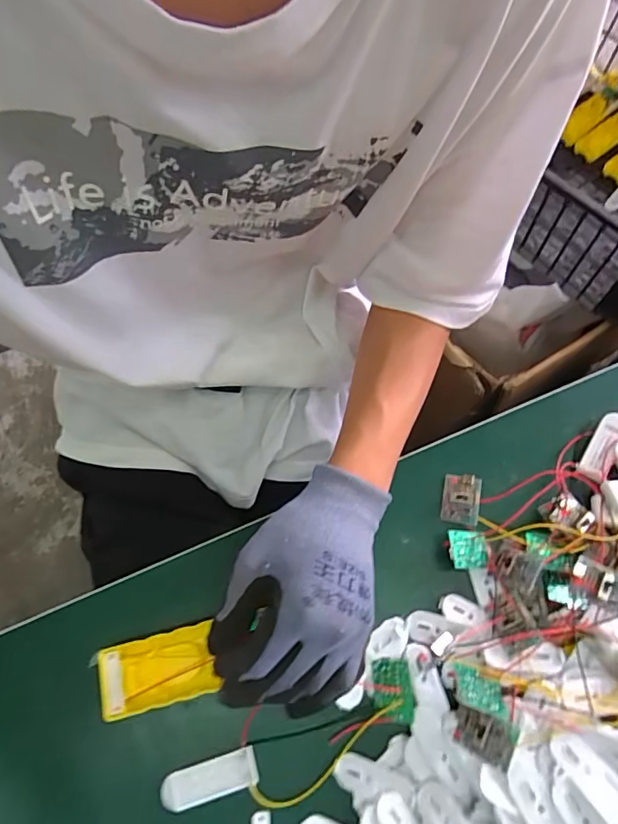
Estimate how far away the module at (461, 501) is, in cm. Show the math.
Opposite edges: (465, 474), (465, 528)
Physical span ≈ 4.1 cm
Span in the image = 528 - 474 = 54 px
Focal length ≈ 480 px
Depth = focal length × physical span / span in the image = 480 × 4.1 / 54 = 36.4 cm
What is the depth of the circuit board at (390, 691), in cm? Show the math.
Opposite edges: (384, 657), (399, 724)
Physical span ≈ 4.4 cm
Span in the image = √((399 - 384)² + (724 - 657)²) = 69 px
Depth = focal length × physical span / span in the image = 480 × 4.4 / 69 = 30.6 cm
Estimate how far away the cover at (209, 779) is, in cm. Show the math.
Opposite edges: (159, 797), (256, 763)
Physical span ≈ 6.4 cm
Span in the image = √((256 - 159)² + (797 - 763)²) = 103 px
Depth = focal length × physical span / span in the image = 480 × 6.4 / 103 = 29.8 cm
